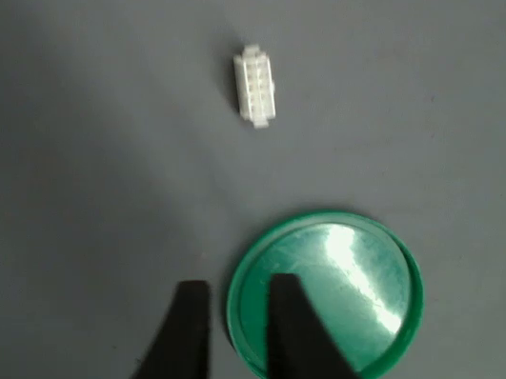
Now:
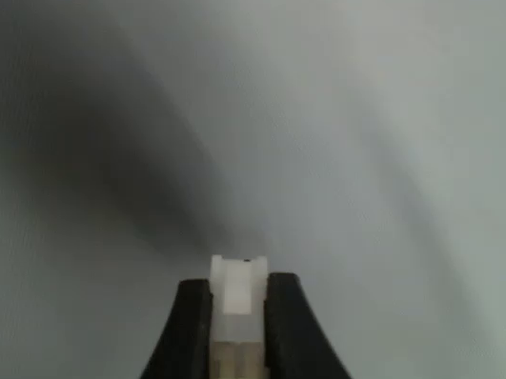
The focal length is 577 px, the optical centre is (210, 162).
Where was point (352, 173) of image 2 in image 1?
[316, 31]
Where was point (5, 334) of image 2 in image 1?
[102, 144]
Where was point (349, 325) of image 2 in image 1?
[319, 138]
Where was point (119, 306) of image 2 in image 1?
[175, 123]
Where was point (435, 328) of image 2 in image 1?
[372, 140]
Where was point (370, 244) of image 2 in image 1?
[329, 79]
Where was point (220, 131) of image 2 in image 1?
[239, 3]
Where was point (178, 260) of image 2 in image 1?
[213, 90]
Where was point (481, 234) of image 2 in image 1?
[395, 72]
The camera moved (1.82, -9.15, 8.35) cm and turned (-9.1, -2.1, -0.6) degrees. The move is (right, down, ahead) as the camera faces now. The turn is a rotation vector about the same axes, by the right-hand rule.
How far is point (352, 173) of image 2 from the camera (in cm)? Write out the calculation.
Same point in image 1: (316, 31)
Lens distortion: small
With the camera's turn undone = (316, 31) rotated by (9.1, 2.1, 0.6) degrees = (346, -70)
Disparity in y = -70 − 173 = -243 px
Pixels from centre = -70 − 162 = -232 px
Depth = (focal length × move down − pixels from centre × move ahead) / disparity = (577 × (-9.15) − (-232) × 8.35) / (-243) = (-5279.55 − (-1937.2)) / (-243) = -3342.35 / (-243) = 13.8 cm
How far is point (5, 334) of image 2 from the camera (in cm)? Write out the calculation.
Same point in image 1: (102, 144)
Lens distortion: small
With the camera's turn undone = (102, 144) rotated by (9.1, 2.1, 0.6) degrees = (123, 50)
Disparity in y = 50 − 334 = -284 px
Pixels from centre = 50 − 162 = -112 px
Depth = (focal length × move down − pixels from centre × move ahead) / disparity = (577 × (-9.15) − (-112) × 8.35) / (-284) = (-5279.55 − (-935.2)) / (-284) = -4344.35 / (-284) = 15.3 cm
